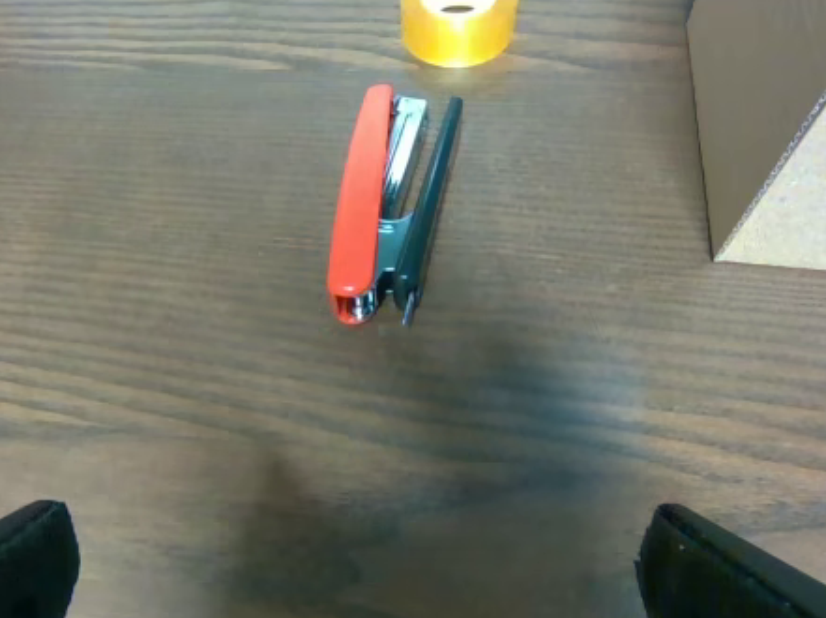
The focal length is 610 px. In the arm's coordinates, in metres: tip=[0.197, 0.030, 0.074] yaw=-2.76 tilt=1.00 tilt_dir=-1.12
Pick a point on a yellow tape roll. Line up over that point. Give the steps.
Yellow tape roll: pixel (457, 14)
Going straight down, the gripper lands at: (377, 602)
Gap right in the picture ≈ 0.038 m
Gap up in the picture ≈ 0.223 m
Picture right, in the arm's axes = (cos(yaw), sin(yaw)) = (cos(-2.76), sin(-2.76)) = (-0.928, -0.372)
Picture up, in the arm's axes = (-sin(yaw), cos(yaw)) = (0.372, -0.928)
Move = gap right · picture right + gap up · picture up = 0.038 · (-0.928, -0.372) + 0.223 · (0.372, -0.928) = (0.048, -0.221) m
Goal = tip + move = (0.197, 0.030) + (0.048, -0.221) = (0.245, -0.191) m
Length of the move = √(0.048² + (-0.221)²) = 0.226 m
Already lined up (within 0.02 m)? 0.226 ≥ 0.02, so no
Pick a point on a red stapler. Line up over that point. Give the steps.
Red stapler: pixel (379, 236)
Going straight down, the gripper lands at: (377, 602)
Gap right in the picture ≈ 0.002 m
Gap up in the picture ≈ 0.110 m
Picture right, in the arm's axes = (cos(yaw), sin(yaw)) = (cos(-2.76), sin(-2.76)) = (-0.928, -0.372)
Picture up, in the arm's axes = (-sin(yaw), cos(yaw)) = (0.372, -0.928)
Move = gap right · picture right + gap up · picture up = 0.002 · (-0.928, -0.372) + 0.110 · (0.372, -0.928) = (0.039, -0.103) m
Goal = tip + move = (0.197, 0.030) + (0.039, -0.103) = (0.236, -0.073) m
Length of the move = √(0.039² + (-0.103)²) = 0.110 m
Already lined up (within 0.02 m)? 0.110 ≥ 0.02, so no
